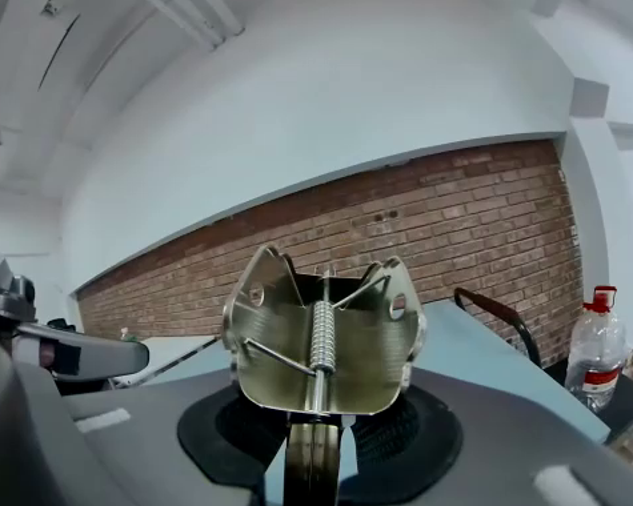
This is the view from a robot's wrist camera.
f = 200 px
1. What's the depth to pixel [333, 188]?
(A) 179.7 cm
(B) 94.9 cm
(B) 94.9 cm
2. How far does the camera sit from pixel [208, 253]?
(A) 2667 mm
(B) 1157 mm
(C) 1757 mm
(B) 1157 mm
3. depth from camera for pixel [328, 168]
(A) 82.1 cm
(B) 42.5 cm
(A) 82.1 cm
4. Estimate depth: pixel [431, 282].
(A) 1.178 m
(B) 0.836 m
(B) 0.836 m
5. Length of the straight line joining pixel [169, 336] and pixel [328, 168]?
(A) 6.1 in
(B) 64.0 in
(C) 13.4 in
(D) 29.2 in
(B) 64.0 in
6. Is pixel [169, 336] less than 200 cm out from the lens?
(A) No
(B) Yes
(B) Yes
